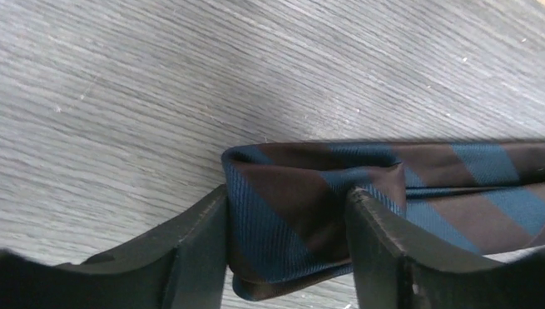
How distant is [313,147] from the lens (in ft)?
0.506

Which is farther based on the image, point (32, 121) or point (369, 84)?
point (369, 84)

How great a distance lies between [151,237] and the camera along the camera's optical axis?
0.092 m

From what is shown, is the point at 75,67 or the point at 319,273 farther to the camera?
the point at 319,273

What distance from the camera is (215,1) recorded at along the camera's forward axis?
13.2 cm

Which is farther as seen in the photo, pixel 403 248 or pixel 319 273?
pixel 319 273

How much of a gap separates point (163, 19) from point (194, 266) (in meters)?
0.087

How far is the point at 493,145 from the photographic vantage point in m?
0.171

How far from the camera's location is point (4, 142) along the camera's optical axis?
132mm

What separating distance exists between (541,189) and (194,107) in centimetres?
17.5

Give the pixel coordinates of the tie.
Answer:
[447, 182]

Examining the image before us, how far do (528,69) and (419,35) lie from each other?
0.064 m

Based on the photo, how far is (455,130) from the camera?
168mm

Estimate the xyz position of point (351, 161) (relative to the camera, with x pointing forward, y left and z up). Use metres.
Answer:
(0.157, -0.035, -0.003)

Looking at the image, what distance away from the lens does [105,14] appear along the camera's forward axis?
127 mm

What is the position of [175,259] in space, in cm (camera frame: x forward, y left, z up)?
(8.2, 2.2, -2.3)

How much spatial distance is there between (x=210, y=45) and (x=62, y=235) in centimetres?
9.4

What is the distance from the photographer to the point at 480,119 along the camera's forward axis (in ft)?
0.553
